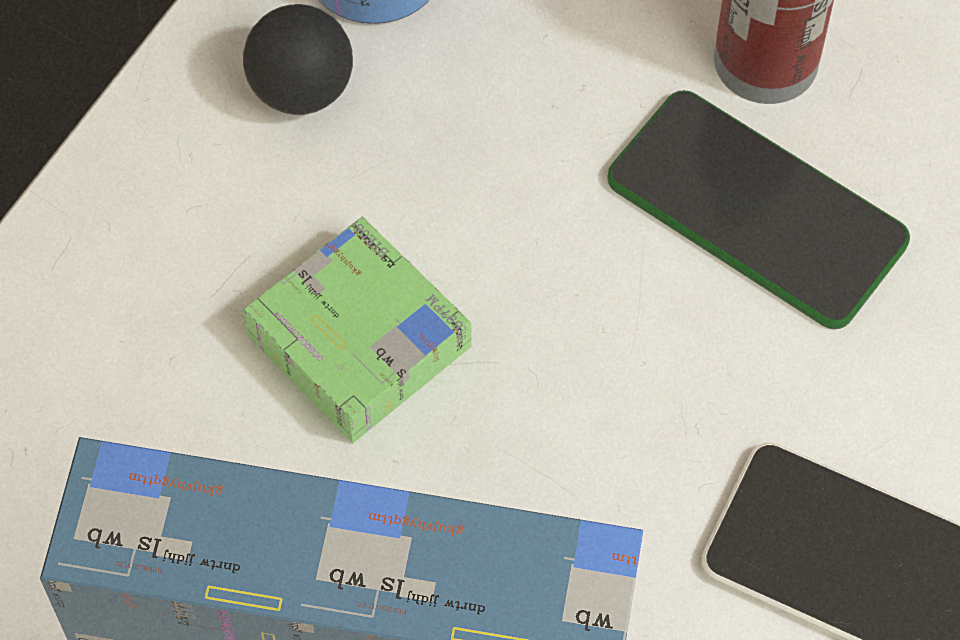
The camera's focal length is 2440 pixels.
How far away does the spot at pixel x=851, y=44 sit from the point where this was shot?
Answer: 1.29 m
Is the separation between the spot at pixel x=43, y=52 and the camera under 1 m? (yes/no)
Answer: no
what is distance of the phone at x=759, y=209 to the camera
Answer: 1.24 m
please estimate depth for the ball at x=297, y=59
Answer: 1.23 m
